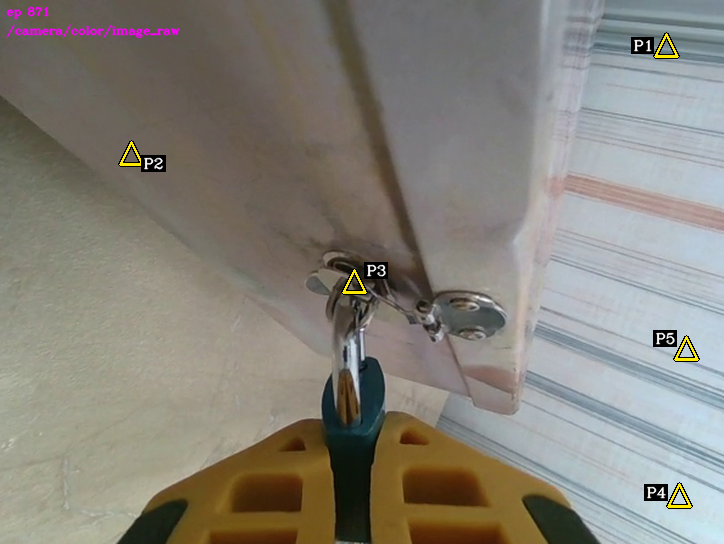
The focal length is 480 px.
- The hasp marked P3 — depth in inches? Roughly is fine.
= 3
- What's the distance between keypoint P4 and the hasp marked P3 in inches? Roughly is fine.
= 29
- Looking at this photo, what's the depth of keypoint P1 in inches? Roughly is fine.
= 28
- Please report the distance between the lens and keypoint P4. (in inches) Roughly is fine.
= 24
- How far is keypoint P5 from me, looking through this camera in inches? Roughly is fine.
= 25
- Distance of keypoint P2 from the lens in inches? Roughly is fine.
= 3
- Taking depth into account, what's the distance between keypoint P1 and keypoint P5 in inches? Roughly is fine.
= 17
